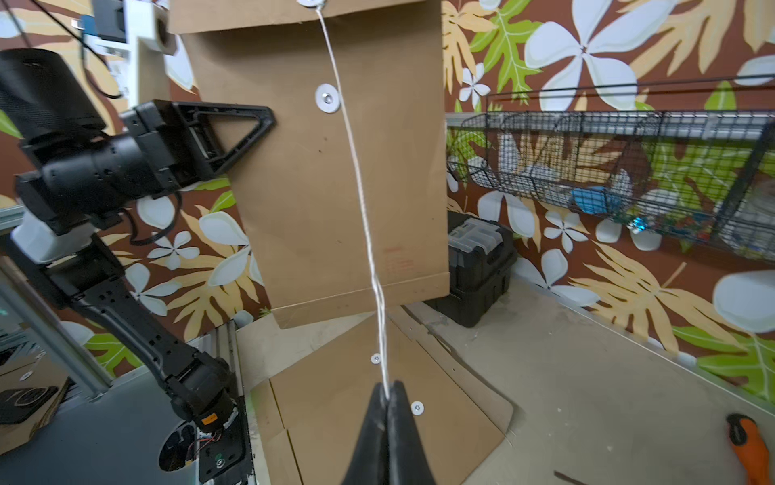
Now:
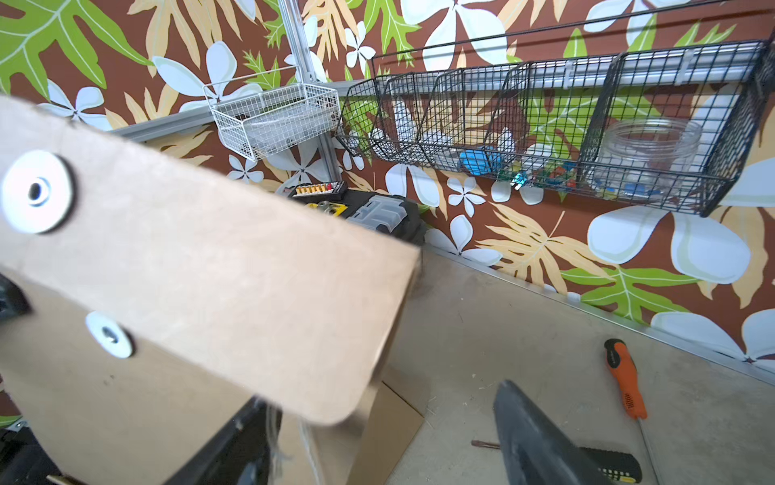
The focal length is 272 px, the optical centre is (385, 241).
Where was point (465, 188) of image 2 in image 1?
[566, 223]
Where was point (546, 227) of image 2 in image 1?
[659, 276]
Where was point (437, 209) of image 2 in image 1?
[530, 239]
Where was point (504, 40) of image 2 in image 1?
[634, 88]
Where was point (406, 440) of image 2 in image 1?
[486, 450]
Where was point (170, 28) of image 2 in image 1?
hidden
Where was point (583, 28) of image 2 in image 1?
[733, 81]
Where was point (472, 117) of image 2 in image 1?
[586, 156]
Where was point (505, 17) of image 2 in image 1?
[638, 67]
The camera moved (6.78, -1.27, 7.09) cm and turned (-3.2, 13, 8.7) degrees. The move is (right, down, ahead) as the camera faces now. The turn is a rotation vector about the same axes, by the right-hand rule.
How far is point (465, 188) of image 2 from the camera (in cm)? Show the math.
Same point in image 1: (566, 223)
Lens distortion: small
Corrected for the turn = (566, 223) rotated by (3.2, -13, -8.7) degrees = (483, 190)
Disparity in x = 483 - 465 = 18 px
Pixels from centre = 483 - 385 = 98 px
Depth = (focal length × move right - pixels from centre × move ahead) / disparity = (272 × 6.78 - 98 × 7.09) / 18 = (1844.16 - 694.82) / 18 = 1149.34 / 18 = 63.9 cm
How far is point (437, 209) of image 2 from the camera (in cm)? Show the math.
Same point in image 1: (530, 239)
Lens distortion: small
Corrected for the turn = (530, 239) rotated by (3.2, -13, -8.7) degrees = (456, 209)
Disparity in x = 456 - 437 = 19 px
Pixels from centre = 456 - 385 = 71 px
Depth = (focal length × move right - pixels from centre × move ahead) / disparity = (272 × 6.78 - 71 × 7.09) / 19 = (1844.16 - 503.39) / 19 = 1340.77 / 19 = 70.6 cm
